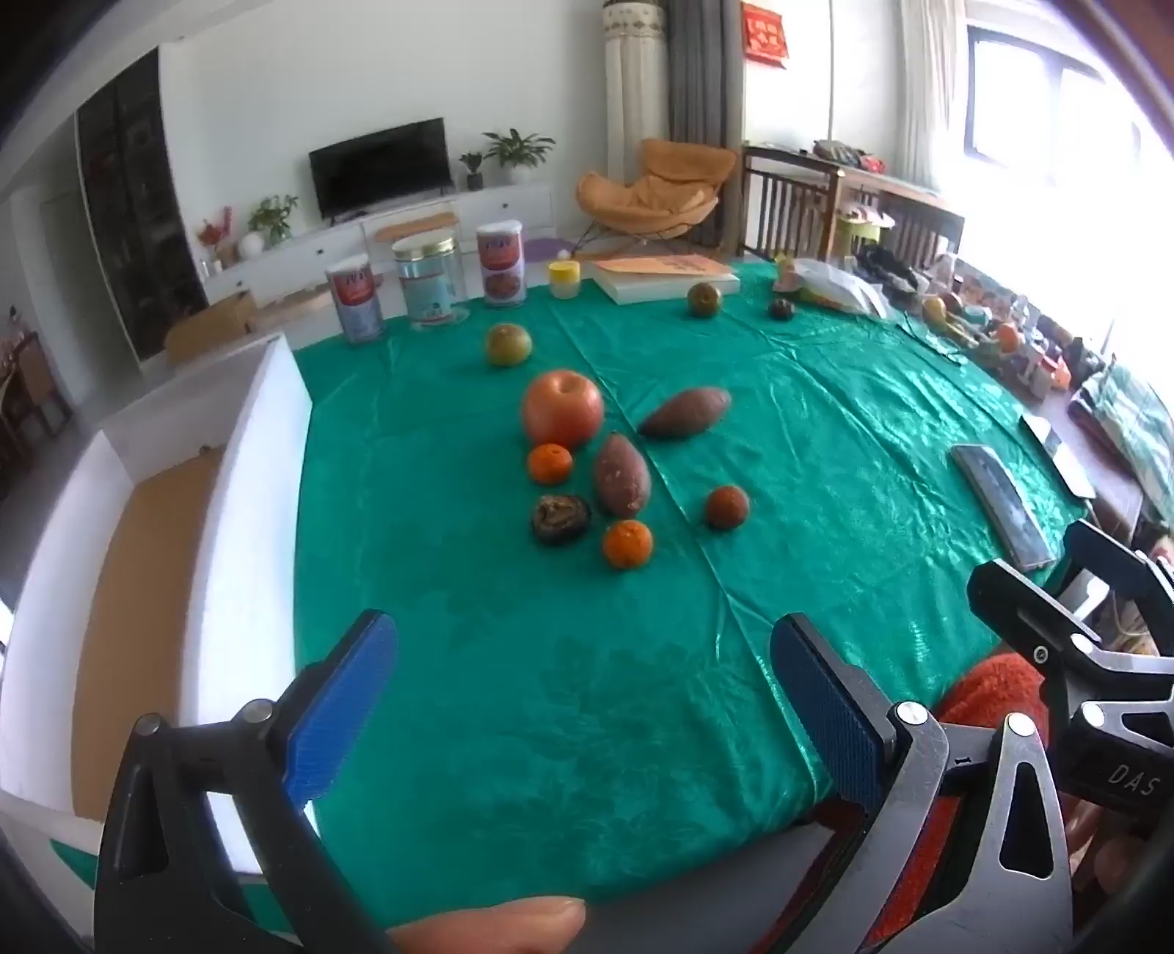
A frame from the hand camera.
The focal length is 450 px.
For the white box at (x=250, y=470), the stationary target, which direction must the red apple be moved horizontally in the image? left
Which side of the image would the green-brown pear move toward on its way to the white box at (x=250, y=470), the left or the right? left
quick one: does the dark shrivelled fruit at (x=560, y=518) move right or left to get to the white box at (x=250, y=470)? left
which way does the white box at (x=250, y=470) need to move to get to the book? left or right? right
Looking at the gripper camera image, is the dark shrivelled fruit at (x=560, y=518) narrower than 9 centimetres? yes
If the robot picked up the dark shrivelled fruit at (x=560, y=518) and set it down at the green-brown pear, would the object move farther from the camera or closer to the camera? farther
For the book to reach the dark shrivelled fruit at (x=560, y=518), which depth direction relative to the camera is needed: farther or closer? closer
